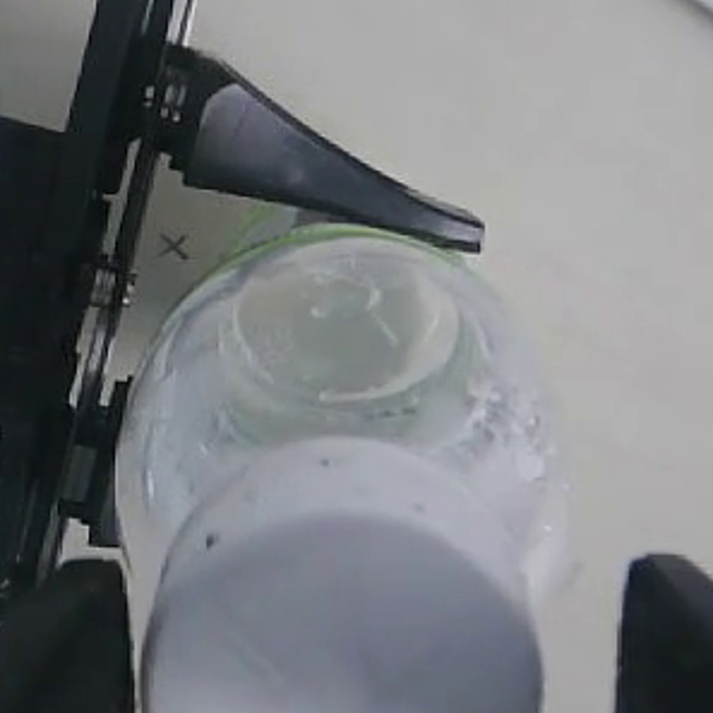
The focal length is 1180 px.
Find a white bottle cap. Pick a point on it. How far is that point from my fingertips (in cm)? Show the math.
Where the fingertips would meet: pixel (381, 649), depth ≈ 12.0 cm
White bottle cap: pixel (339, 673), depth ≈ 10.2 cm
Ahead = object depth - fingertip depth = 10.2 - 12.0 = -1.8 cm
Right of the fingertips ≈ -0.4 cm
Down from the fingertips ≈ -0.3 cm
Straight-line distance = √(ahead² + right² + down²) = √((-1.8)² + (-0.4)² + (-0.3)²) = 1.9 cm
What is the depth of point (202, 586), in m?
0.102
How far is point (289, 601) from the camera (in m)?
0.102
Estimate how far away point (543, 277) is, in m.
0.348
